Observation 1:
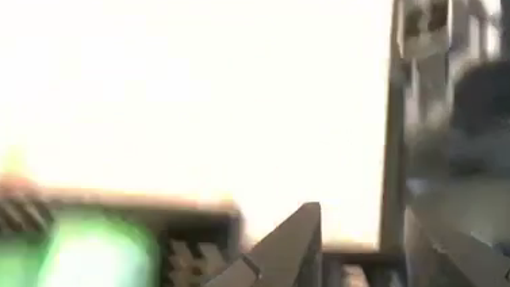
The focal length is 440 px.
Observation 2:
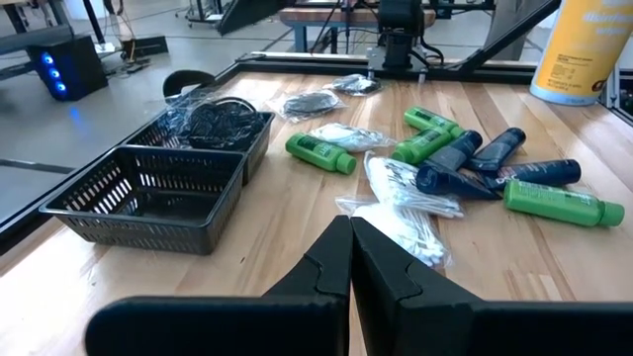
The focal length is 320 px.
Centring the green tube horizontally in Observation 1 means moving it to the right.
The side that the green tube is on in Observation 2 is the right.
